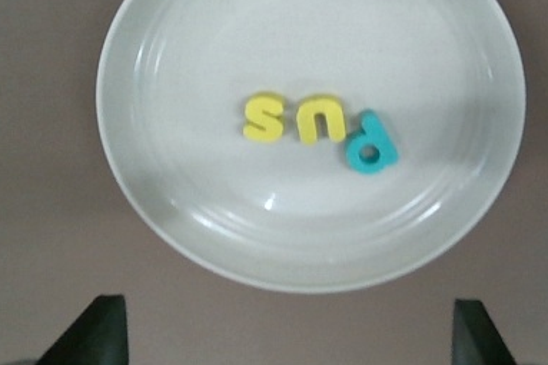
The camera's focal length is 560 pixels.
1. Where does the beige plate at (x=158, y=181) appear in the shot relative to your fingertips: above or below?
above
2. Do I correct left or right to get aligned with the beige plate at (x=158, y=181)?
left
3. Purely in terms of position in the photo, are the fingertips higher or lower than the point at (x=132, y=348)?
higher
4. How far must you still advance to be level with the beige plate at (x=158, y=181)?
about 121 millimetres
